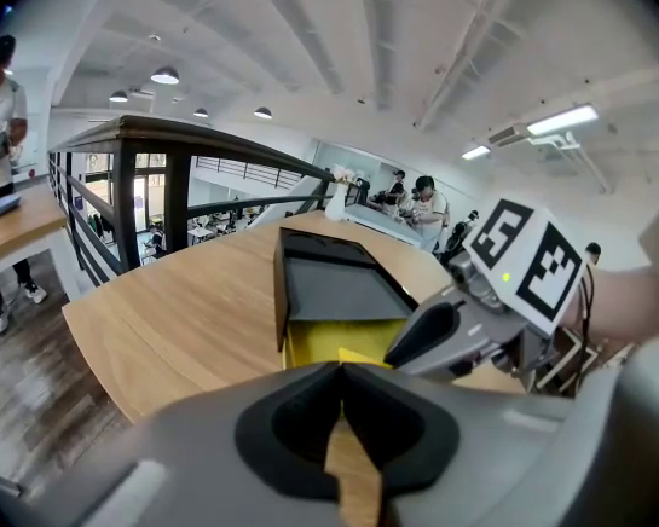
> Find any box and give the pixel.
(x=330, y=285)
